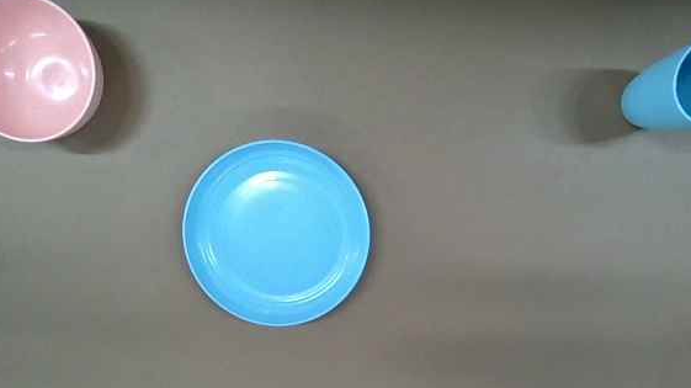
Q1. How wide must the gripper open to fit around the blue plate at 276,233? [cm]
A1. 20.1 centimetres

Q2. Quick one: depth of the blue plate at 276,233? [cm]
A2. 52.3 centimetres

